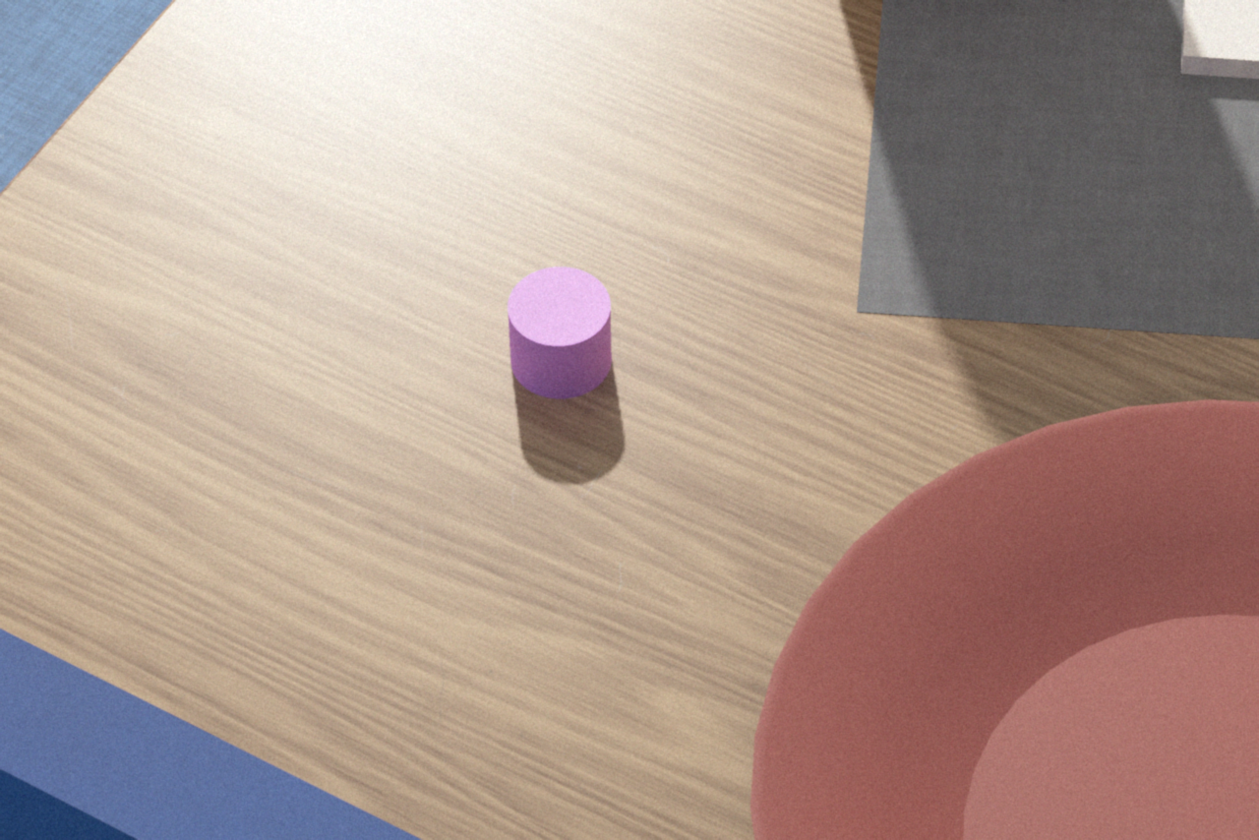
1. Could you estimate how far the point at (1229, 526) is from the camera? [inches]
39.6 inches
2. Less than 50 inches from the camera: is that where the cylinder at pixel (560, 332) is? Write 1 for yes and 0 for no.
1
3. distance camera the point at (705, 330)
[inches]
41.7 inches
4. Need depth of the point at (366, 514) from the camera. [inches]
40.4 inches
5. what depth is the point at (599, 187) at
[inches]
42.9 inches
